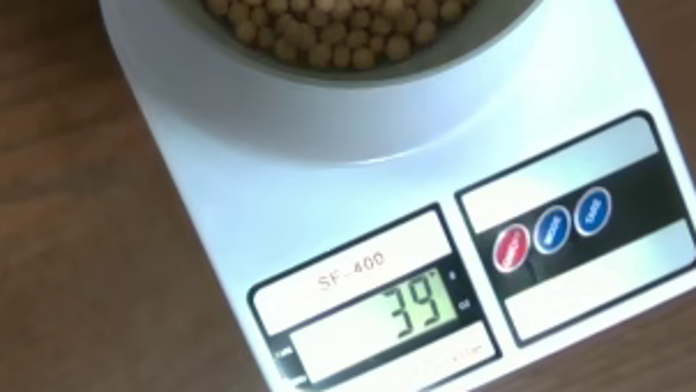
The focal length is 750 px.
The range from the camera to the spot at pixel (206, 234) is 9.2 in.
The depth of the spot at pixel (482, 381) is 9.8 in.
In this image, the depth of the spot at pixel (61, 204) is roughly 9.9 in.
